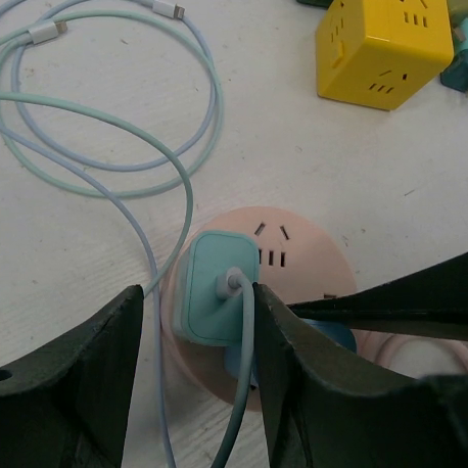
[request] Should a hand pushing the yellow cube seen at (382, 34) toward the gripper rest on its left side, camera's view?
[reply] No.
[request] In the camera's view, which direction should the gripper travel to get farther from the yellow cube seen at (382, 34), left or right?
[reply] Left.
